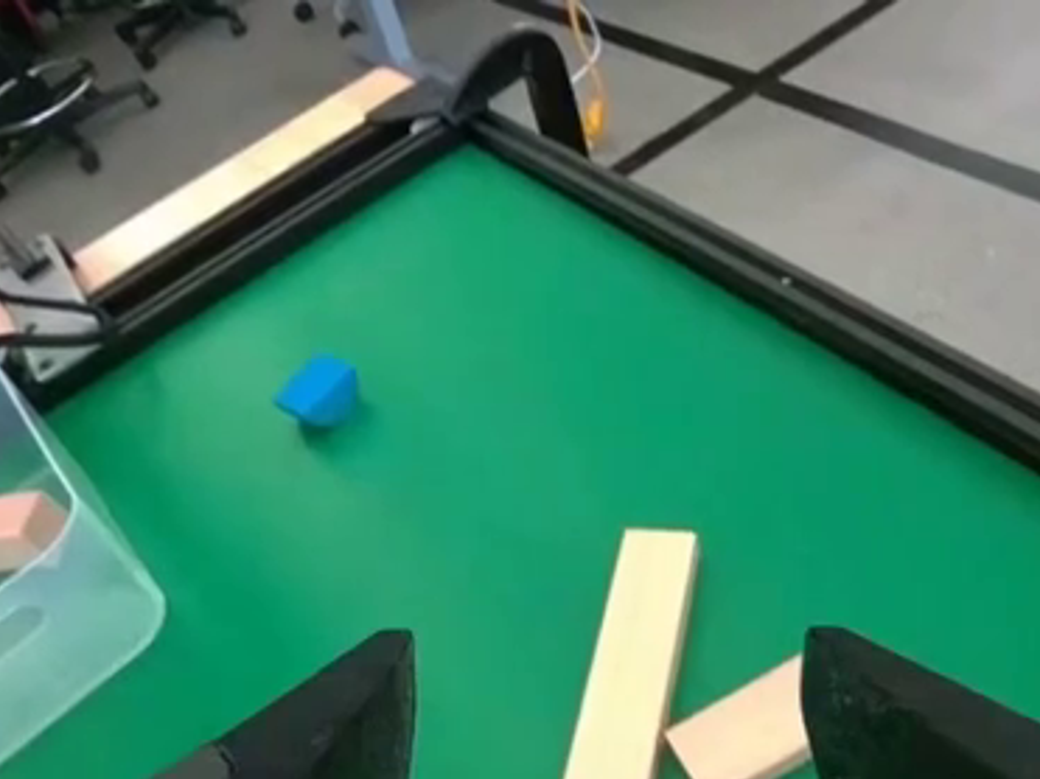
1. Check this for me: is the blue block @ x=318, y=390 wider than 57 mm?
no
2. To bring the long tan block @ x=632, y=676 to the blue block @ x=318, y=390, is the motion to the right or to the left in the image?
left
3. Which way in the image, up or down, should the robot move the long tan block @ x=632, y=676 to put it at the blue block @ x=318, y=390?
up
